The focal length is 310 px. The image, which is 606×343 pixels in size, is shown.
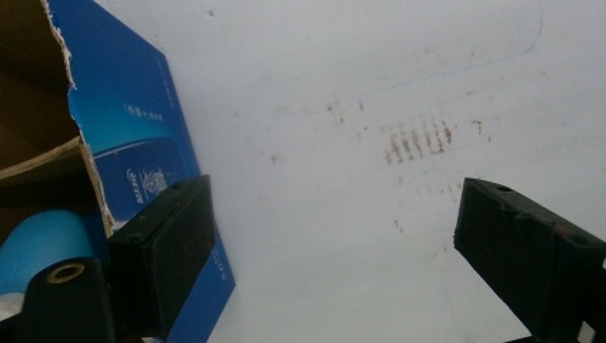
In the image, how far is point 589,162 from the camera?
326 millimetres

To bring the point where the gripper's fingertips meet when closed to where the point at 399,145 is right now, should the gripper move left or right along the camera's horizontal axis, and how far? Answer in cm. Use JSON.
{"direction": "right", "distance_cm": 8.9}

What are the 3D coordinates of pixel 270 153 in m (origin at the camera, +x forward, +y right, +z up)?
(0.317, -0.033, 0.019)

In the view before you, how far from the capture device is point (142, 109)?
22.1 cm

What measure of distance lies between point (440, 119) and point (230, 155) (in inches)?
8.61

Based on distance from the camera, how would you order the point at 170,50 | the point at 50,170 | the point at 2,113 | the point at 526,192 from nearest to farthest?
the point at 50,170
the point at 2,113
the point at 170,50
the point at 526,192

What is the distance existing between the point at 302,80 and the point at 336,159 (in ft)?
0.284

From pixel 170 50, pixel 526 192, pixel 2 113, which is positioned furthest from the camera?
pixel 526 192

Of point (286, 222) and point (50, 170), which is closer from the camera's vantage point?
point (50, 170)

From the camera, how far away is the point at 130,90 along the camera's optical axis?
0.697 feet

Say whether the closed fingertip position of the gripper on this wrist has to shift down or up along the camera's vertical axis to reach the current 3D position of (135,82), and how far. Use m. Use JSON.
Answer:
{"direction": "up", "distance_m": 0.072}

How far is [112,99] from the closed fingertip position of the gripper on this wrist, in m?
0.152

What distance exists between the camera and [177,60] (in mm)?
308

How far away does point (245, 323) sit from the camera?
33.2 centimetres

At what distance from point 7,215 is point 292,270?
234 millimetres

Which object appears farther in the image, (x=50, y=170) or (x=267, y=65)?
(x=267, y=65)

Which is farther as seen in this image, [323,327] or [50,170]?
[323,327]

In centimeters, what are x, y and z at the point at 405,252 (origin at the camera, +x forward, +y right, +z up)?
(33.0, 10.8, -8.6)

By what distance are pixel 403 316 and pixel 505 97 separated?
25.5 cm

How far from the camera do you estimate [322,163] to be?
0.319m

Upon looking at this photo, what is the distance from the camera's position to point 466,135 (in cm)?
32.0

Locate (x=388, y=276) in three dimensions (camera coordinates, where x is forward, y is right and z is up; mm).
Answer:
(332, 91, -112)

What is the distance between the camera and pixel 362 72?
0.313m

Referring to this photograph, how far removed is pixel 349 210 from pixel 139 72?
0.227 metres

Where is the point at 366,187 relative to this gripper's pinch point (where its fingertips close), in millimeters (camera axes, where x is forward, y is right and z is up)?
(209, 56, -9)

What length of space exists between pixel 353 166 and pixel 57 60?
0.916 feet

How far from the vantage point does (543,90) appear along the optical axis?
1.045ft
